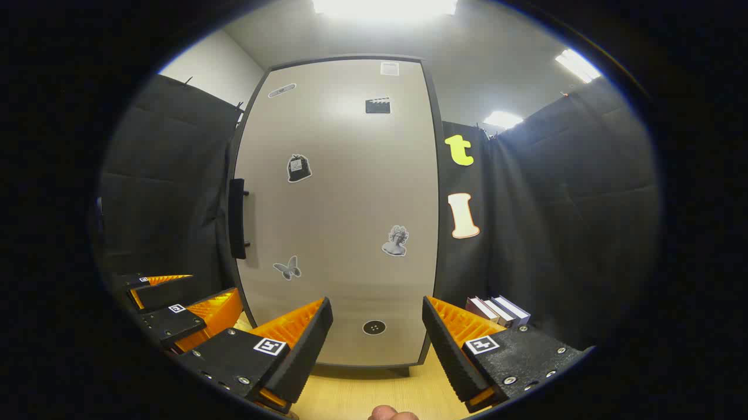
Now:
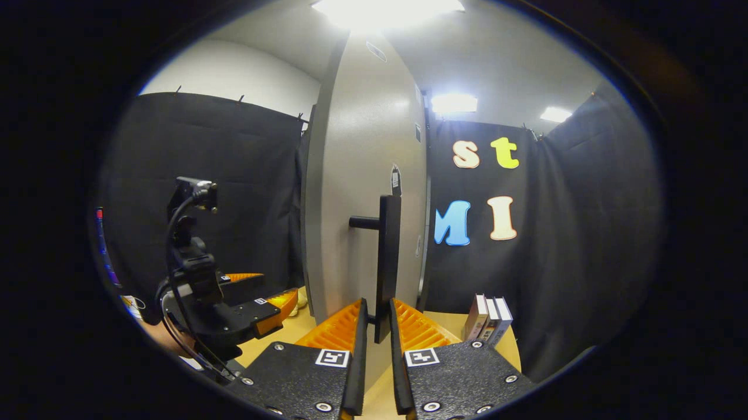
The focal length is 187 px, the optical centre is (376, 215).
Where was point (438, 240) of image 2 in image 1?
hidden
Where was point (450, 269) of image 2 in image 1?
hidden
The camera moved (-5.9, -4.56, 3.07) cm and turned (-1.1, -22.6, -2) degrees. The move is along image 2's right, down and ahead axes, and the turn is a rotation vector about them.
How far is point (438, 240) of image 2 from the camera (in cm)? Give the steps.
In image 1: hidden, so can't triangulate
Depth by eye ≈ 78.8 cm
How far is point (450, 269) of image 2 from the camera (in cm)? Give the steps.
In image 1: hidden, so can't triangulate
Depth by eye ≈ 76.0 cm
